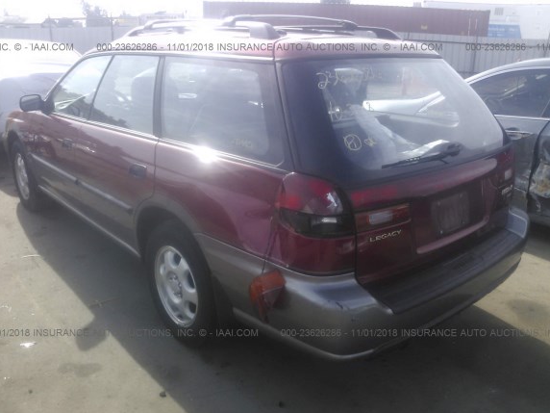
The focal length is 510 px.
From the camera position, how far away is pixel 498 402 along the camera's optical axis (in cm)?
265

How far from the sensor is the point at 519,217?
10.3 feet

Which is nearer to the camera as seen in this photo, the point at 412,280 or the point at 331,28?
the point at 412,280

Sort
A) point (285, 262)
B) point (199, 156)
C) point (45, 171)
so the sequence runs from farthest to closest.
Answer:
1. point (45, 171)
2. point (199, 156)
3. point (285, 262)

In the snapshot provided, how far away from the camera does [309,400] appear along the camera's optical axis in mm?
2693

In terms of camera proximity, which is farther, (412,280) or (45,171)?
(45,171)

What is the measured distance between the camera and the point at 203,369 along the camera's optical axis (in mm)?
2924

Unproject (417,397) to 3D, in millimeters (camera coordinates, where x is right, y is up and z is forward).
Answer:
(757, -1009, 2703)

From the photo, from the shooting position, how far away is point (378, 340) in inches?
89.4

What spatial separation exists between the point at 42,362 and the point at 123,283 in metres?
1.00

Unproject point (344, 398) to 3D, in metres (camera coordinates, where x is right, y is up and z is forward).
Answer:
(0.37, -1.02, 2.71)

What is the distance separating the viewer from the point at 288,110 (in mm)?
2325

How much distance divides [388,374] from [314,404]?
0.51 metres

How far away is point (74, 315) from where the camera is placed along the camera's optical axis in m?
3.45

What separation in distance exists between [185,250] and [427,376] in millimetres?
1526

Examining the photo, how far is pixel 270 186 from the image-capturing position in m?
2.30

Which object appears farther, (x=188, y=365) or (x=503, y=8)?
(x=503, y=8)

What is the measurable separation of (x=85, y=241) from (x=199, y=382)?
236cm

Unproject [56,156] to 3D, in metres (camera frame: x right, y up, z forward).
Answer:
(-1.82, 0.41, 4.27)

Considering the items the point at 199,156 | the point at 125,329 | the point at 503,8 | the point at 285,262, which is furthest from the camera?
the point at 503,8

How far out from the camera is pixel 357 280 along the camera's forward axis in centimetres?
226

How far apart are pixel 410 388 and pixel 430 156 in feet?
4.12

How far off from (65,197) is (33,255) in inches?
22.5
